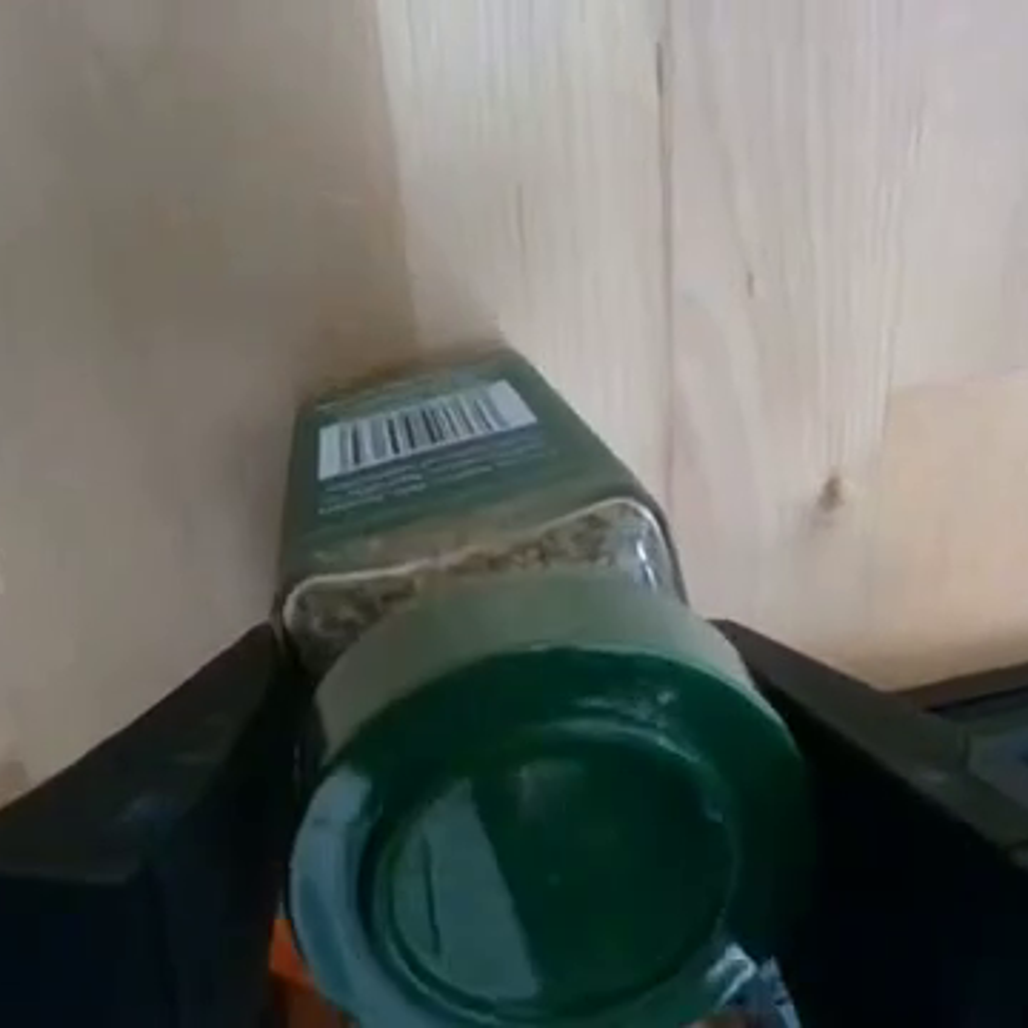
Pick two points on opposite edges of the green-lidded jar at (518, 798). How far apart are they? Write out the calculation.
Real size ~ 4.0 cm
Endpoints: (312, 798), (806, 798)
Apparent size = 806 - 312 = 494 px
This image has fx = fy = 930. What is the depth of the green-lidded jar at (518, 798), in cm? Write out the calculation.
Depth = focal length * real size / apparent size = 930 * 4.0 / 494 = 7.5 cm
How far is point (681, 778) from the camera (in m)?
0.071
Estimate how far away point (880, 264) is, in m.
0.172
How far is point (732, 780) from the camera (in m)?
0.073
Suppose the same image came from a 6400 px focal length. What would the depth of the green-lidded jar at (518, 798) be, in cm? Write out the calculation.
Depth = focal length * real size / apparent size = 6400 * 4.0 / 494 = 51.8 cm
